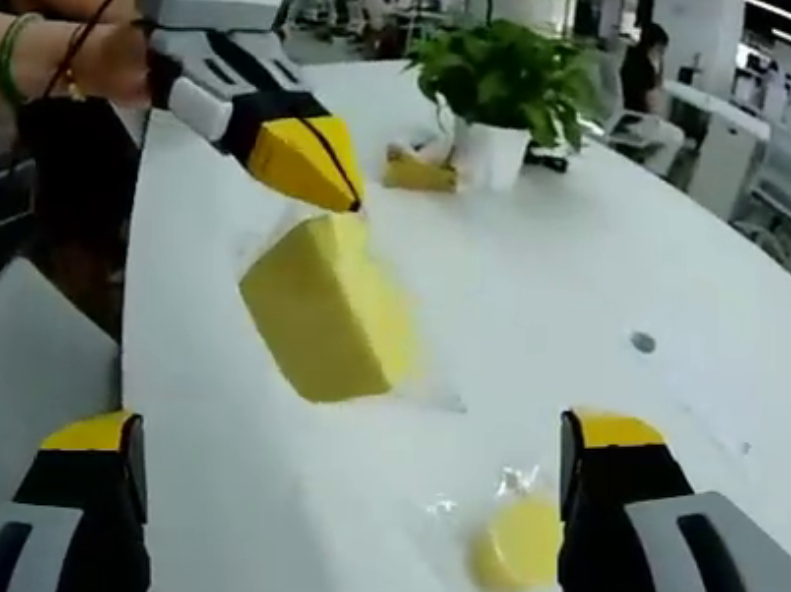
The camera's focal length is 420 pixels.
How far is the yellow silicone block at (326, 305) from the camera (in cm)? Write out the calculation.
Actual size ≈ 8.7 cm
Edges: (288, 232), (373, 394)
Size in pixels = √((373 − 288)² + (394 − 232)²) = 183 px
Depth = focal length × actual size / size in pixels = 420 × 8.7 / 183 = 20.0 cm
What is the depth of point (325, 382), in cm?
20.1
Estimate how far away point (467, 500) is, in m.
0.296
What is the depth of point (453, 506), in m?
0.292
